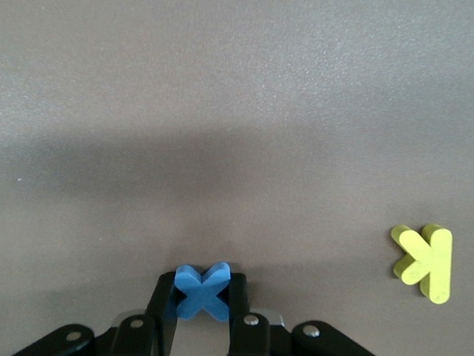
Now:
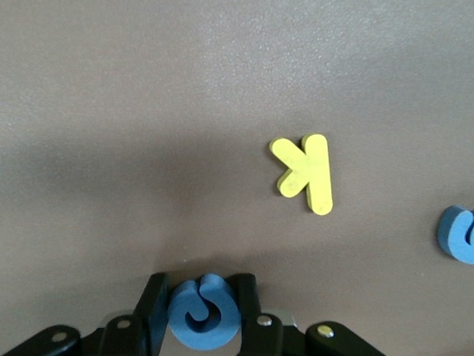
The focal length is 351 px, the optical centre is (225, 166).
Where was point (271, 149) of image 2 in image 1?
[395, 237]
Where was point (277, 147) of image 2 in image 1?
[404, 238]
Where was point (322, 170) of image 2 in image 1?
[444, 262]
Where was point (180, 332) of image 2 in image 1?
out of view
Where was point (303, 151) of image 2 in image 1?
[429, 243]
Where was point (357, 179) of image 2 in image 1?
[472, 270]
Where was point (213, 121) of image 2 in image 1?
[342, 205]
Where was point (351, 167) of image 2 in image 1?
[467, 259]
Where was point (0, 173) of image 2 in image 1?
[130, 233]
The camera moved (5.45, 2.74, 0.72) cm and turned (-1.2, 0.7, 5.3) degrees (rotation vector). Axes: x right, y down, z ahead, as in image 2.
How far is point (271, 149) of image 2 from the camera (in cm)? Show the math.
Match in image 1: (395, 237)
Lens distortion: small
Without the rotation = (395, 237) rotated by (1.2, -0.7, -5.3) degrees = (395, 213)
Parallax in x = 395 - 271 = 124 px
Pixels from centre = 395 - 225 = 170 px
Depth = (focal length × move right - pixels from centre × move ahead) / parallax = (351 × 5.45 - 170 × 0.72) / 124 = (1912.95 - 122.4) / 124 = 1790.55 / 124 = 14.4 cm
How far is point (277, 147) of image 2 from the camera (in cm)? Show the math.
Match in image 1: (404, 238)
Lens distortion: small
Without the rotation = (404, 238) rotated by (1.2, -0.7, -5.3) degrees = (403, 214)
Parallax in x = 403 - 277 = 126 px
Pixels from centre = 403 - 225 = 178 px
Depth = (focal length × move right - pixels from centre × move ahead) / parallax = (351 × 5.45 - 178 × 0.72) / 126 = (1912.95 - 128.16) / 126 = 1784.79 / 126 = 14.2 cm
